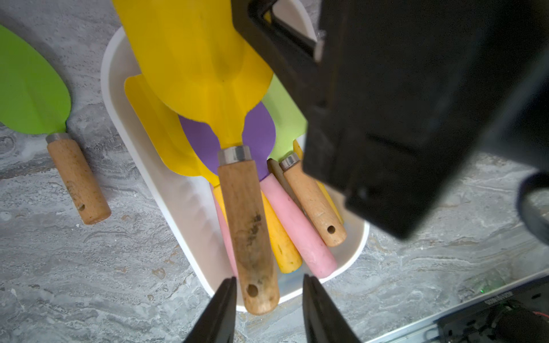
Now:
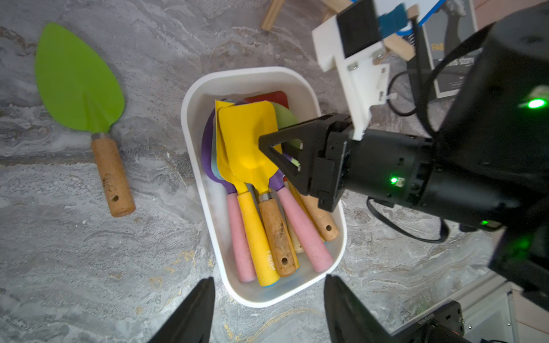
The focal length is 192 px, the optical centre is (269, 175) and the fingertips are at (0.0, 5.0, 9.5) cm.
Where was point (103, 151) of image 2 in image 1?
[59, 156]
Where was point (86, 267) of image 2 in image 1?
[94, 264]
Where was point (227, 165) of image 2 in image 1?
[180, 156]
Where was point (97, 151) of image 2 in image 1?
[53, 157]
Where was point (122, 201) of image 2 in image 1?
[89, 209]
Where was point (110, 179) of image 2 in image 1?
[72, 186]
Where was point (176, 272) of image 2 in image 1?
[177, 264]
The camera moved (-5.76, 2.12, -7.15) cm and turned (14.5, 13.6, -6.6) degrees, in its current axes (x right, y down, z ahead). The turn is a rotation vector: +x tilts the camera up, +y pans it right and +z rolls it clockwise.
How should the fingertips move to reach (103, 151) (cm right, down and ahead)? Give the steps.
Same point in image 1: (59, 156)
Lens distortion: small
With the camera's turn undone = (59, 156) rotated by (-14.5, -13.6, 6.6) degrees = (-72, 171)
Parallax in x = -72 - 103 = -175 px
Pixels from centre = -72 - 269 = -341 px
Depth = (focal length × move right - pixels from centre × move ahead) / parallax = (192 × (-5.76) - (-341) × (-7.15)) / (-175) = (-1105.92 - 2438.15) / (-175) = -3544.07 / (-175) = 20.3 cm
Right of the camera = (x - centre x) × depth / focal length = (103 - 269) × 20.3 / 192 = -17.6 cm
Down from the camera = (y - centre y) × depth / focal length = (151 - 175) × 20.3 / 192 = -2.5 cm
Offset = (right, down, depth) - fingertips = (-17.6, -2.5, 20.3) - (0.0, 5.0, 9.5) = (-17.6, -7.5, 10.8) cm
Between the fingers? no
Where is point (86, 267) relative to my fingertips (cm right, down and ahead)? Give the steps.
Same point in image 1: (94, 264)
Lens distortion: small
With the camera's turn undone = (94, 264) rotated by (-14.5, -13.6, 6.6) degrees = (-91, 345)
Parallax in x = -91 - 86 = -177 px
Pixels from centre = -91 - 269 = -360 px
Depth = (focal length × move right - pixels from centre × move ahead) / parallax = (192 × (-5.76) - (-360) × (-7.15)) / (-177) = (-1105.92 - 2574) / (-177) = -3679.92 / (-177) = 20.8 cm
Right of the camera ≈ -19.8 cm
Down from the camera ≈ 9.3 cm
Offset = (right, down, depth) - fingertips = (-19.8, 9.3, 20.8) - (0.0, 5.0, 9.5) = (-19.8, 4.3, 11.3) cm
Between the fingers? no
